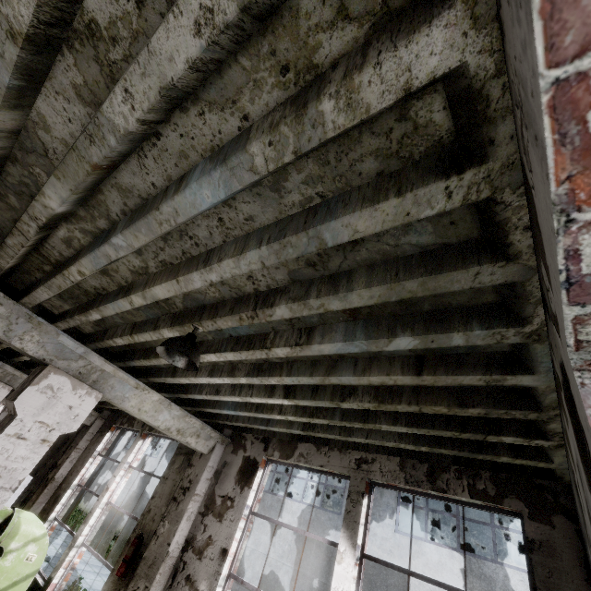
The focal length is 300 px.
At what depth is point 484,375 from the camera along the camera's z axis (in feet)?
7.02

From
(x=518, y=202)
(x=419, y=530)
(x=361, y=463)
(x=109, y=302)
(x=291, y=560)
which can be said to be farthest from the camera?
(x=419, y=530)

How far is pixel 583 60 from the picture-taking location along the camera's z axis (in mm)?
481

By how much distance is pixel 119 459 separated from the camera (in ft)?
82.3

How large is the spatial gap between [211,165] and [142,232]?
88cm

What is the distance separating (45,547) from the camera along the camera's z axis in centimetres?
588

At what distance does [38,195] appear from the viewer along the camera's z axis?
223 cm

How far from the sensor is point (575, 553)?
2.69 m

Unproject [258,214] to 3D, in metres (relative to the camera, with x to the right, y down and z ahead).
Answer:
(-0.24, -0.52, 1.92)

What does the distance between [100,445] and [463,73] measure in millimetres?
11114

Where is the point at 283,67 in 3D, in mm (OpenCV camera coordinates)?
(-50, -987, 1281)

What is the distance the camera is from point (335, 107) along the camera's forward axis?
1.18 metres

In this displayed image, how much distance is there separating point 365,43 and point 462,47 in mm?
362

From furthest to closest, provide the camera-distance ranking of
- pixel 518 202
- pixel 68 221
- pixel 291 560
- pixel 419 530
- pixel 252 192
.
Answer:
pixel 419 530 > pixel 291 560 > pixel 68 221 > pixel 252 192 > pixel 518 202

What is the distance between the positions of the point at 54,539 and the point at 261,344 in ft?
63.2

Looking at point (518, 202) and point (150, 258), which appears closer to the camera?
point (518, 202)

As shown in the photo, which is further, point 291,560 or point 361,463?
point 291,560

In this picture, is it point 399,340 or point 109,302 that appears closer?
point 399,340

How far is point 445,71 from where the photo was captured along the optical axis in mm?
1001

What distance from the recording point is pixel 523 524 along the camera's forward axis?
3.07 metres

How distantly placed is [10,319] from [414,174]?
4872 mm

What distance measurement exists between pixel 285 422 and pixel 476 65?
4796mm

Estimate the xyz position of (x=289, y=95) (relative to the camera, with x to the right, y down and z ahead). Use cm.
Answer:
(-3, -92, 135)
